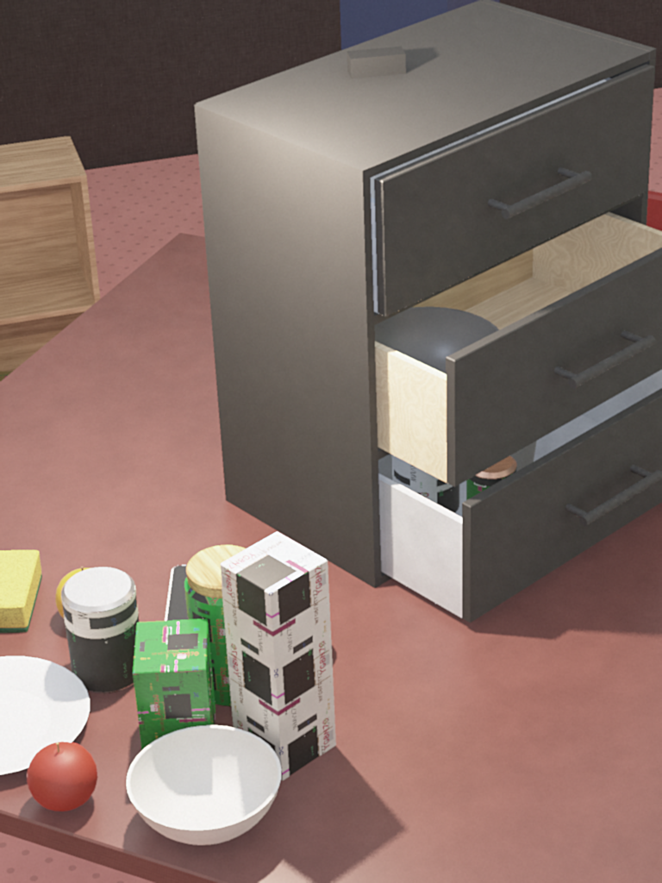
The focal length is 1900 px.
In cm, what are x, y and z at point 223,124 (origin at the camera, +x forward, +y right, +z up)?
(194.9, -11.0, 32.4)

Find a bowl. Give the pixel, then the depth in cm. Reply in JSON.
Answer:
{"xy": [204, 783], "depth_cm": 180.4}

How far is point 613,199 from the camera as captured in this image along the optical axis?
2.09 metres

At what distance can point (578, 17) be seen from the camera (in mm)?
5453

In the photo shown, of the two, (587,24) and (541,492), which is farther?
(587,24)

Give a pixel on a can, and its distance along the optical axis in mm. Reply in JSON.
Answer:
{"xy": [101, 628], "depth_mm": 1886}

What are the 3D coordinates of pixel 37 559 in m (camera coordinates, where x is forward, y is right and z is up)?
(2.085, -0.321, -0.129)

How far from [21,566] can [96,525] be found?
15.0 centimetres

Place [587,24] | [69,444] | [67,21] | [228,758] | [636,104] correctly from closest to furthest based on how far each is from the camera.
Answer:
[228,758] → [636,104] → [69,444] → [67,21] → [587,24]

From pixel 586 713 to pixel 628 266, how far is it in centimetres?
47.3

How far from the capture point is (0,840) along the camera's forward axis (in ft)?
9.90

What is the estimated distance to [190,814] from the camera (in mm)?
1772

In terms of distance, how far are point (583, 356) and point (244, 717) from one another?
52.6cm

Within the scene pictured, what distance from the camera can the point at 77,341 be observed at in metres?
2.58

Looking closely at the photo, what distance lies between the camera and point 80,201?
3393 millimetres

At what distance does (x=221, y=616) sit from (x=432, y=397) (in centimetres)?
30.2

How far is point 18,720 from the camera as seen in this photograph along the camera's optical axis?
189.7 centimetres

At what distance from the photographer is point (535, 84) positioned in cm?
199.0

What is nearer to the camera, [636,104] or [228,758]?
[228,758]
